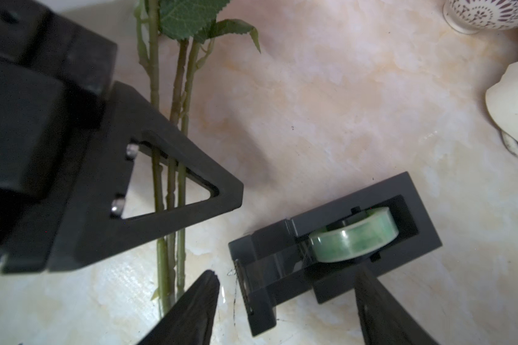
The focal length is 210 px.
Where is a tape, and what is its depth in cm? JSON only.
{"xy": [353, 234], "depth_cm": 10.5}
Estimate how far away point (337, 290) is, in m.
0.108
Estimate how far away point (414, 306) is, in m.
0.160
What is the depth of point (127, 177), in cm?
8.2
